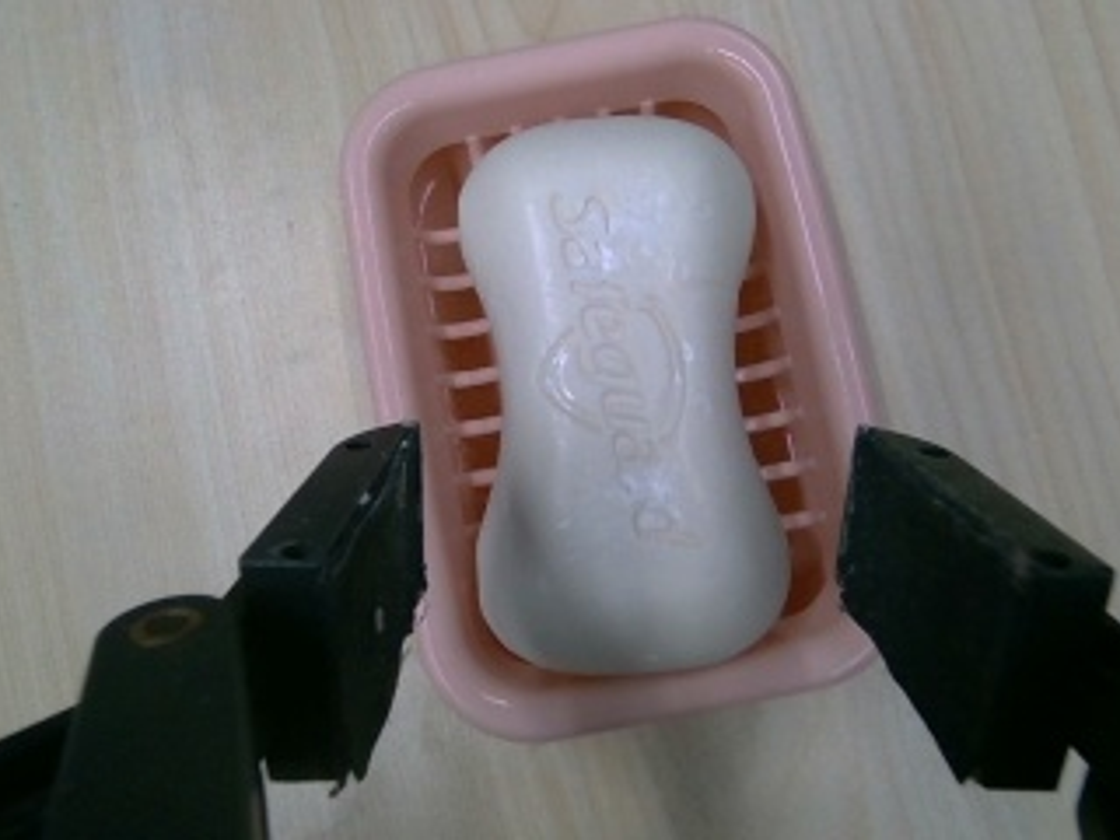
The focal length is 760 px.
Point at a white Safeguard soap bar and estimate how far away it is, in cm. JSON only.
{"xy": [635, 568], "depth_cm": 11.5}
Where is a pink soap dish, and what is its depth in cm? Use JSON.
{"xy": [691, 71], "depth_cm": 14.5}
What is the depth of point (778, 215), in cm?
14.1
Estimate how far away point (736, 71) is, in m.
0.141
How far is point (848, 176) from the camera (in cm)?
17.0
